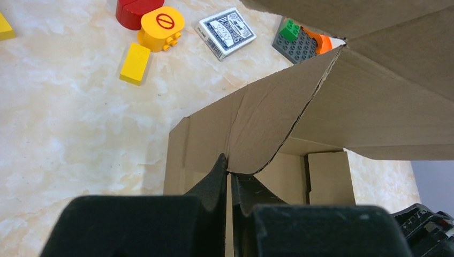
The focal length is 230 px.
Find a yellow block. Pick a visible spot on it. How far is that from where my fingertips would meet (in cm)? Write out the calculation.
Where the fingertips would meet: at (230, 158), depth ≈ 14.9 cm
Yellow block: at (131, 74), depth ≈ 27.6 cm
Ahead = object depth − fingertip depth = 27.6 − 14.9 = 12.7 cm
Right of the fingertips ≈ -11.9 cm
Down from the fingertips ≈ -8.4 cm
Total distance = √(ahead² + right² + down²) = √(12.7² + (-11.9)² + (-8.4)²) = 19.3 cm
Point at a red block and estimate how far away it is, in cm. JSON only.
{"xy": [128, 15], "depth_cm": 28.6}
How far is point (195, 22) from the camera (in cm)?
36.7
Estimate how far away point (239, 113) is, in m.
0.136
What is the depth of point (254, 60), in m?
0.409
